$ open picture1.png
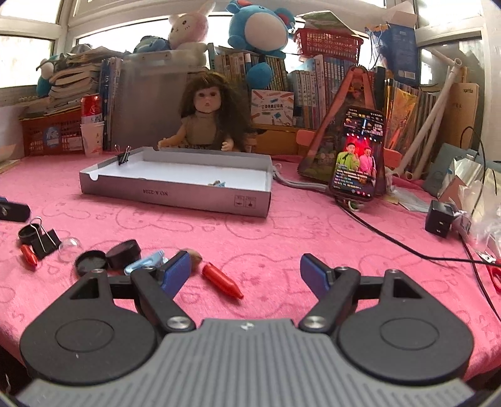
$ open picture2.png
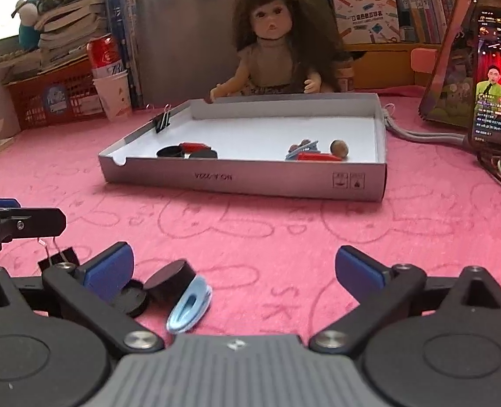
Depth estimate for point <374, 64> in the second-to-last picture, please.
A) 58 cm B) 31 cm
A
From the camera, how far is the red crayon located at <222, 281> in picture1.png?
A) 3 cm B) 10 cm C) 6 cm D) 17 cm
D
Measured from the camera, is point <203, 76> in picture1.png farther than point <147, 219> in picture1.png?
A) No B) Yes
B
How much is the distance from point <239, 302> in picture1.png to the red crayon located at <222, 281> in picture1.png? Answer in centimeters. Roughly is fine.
2 cm
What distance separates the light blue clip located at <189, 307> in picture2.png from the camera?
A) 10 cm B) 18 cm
B
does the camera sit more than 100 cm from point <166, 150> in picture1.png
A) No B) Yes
A
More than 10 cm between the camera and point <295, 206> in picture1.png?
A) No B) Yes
B
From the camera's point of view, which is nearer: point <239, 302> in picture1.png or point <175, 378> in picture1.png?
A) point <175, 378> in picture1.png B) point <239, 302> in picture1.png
A
